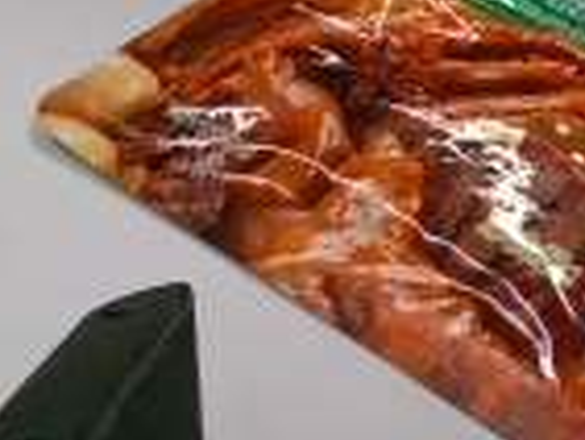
closer to camera (the spot at (143, 417) vs the spot at (288, 143)) ... spot at (143, 417)
viewer distance to the pouch located at (504, 197) (inches) ... 7.3
Distance (the spot at (387, 317), the spot at (230, 334)) (inches) ... 1.2
deeper object, the spot at (230, 176) vs the spot at (520, 371) ... spot at (230, 176)
closer to viewer the spot at (387, 317) vs the spot at (533, 64) ... spot at (387, 317)
the spot at (230, 334) distance from viewpoint (inches) ... 6.7
direct distance the spot at (143, 417)–the pouch located at (504, 197) (inches) ... 4.8
